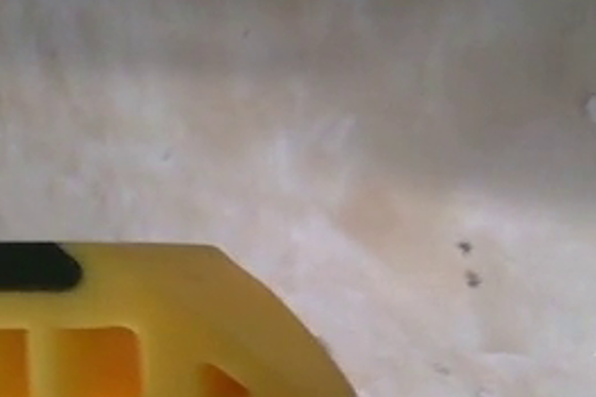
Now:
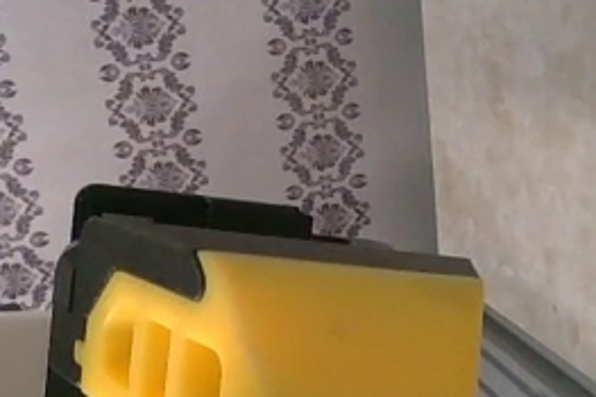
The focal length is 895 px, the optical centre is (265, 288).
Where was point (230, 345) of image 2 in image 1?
moved
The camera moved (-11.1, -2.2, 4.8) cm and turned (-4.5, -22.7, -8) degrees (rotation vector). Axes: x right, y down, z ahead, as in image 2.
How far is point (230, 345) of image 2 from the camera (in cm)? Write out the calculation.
In image 1: it moved, so can't triangulate
Estimated depth ≈ 9.3 cm
